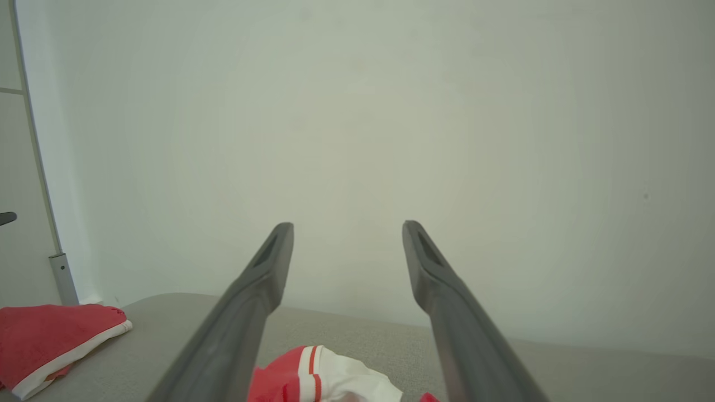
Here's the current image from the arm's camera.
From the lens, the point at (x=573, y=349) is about 365 mm away.
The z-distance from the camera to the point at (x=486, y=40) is 462 mm.
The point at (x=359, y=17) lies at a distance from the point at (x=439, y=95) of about 221 mm.
